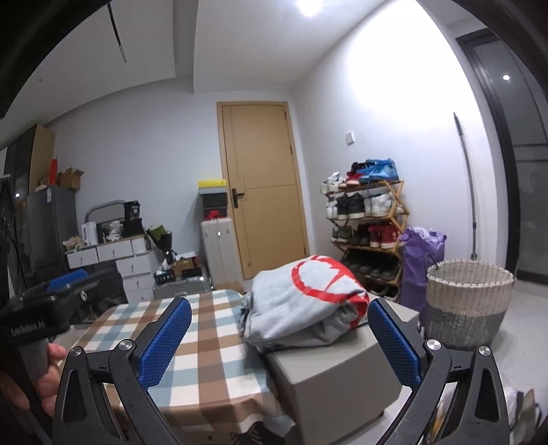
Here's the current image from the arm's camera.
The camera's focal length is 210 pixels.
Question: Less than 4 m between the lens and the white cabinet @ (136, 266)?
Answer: yes

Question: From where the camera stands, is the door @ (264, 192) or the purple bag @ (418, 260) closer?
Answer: It's the purple bag.

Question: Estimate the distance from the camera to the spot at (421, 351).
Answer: I'd estimate 0.06 m.

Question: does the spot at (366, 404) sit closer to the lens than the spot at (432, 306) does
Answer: yes

